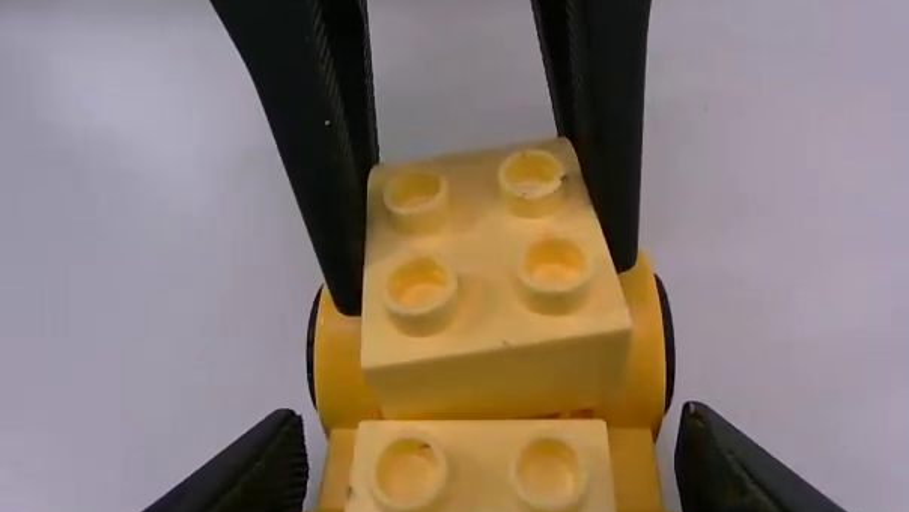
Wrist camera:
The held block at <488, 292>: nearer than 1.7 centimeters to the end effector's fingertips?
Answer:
No
